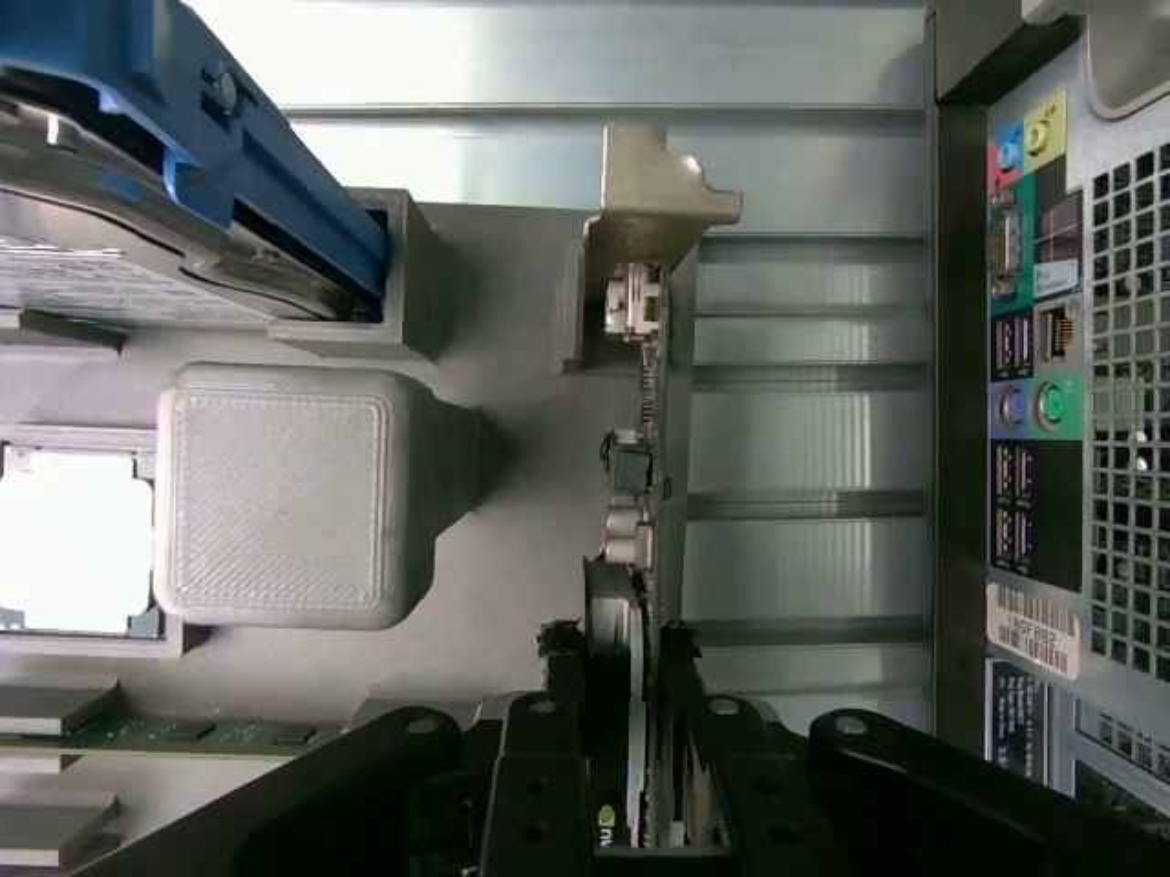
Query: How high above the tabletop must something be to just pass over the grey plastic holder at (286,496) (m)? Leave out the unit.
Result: 0.141
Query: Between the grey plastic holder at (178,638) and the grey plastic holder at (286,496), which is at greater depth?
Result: grey plastic holder at (178,638)
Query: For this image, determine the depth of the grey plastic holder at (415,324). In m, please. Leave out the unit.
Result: 0.189
